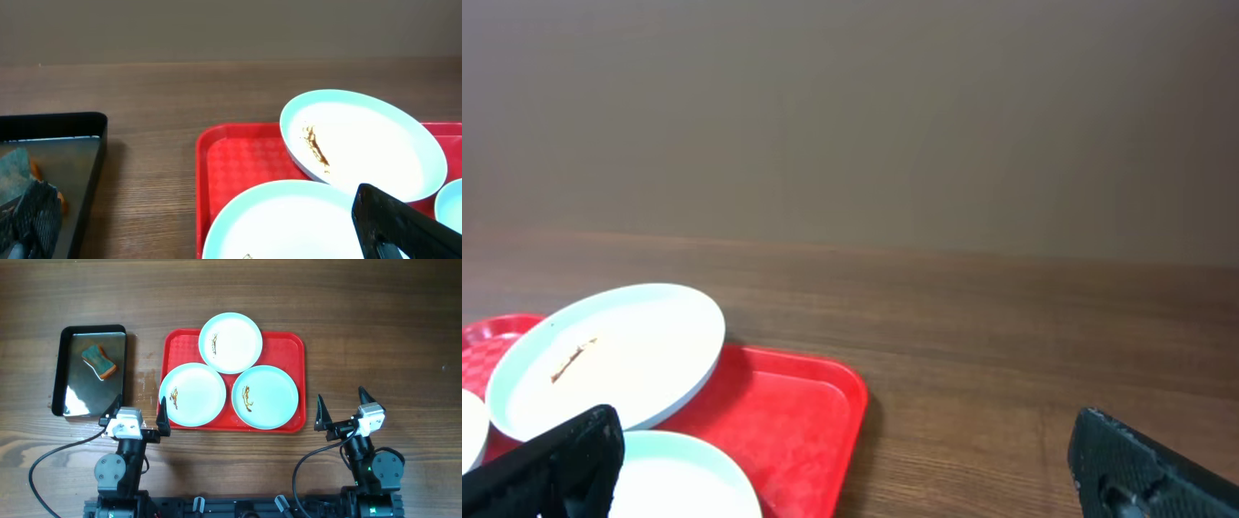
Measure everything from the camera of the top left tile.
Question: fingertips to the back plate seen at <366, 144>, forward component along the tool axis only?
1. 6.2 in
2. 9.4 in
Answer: 2

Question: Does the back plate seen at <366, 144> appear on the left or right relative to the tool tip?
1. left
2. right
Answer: 2

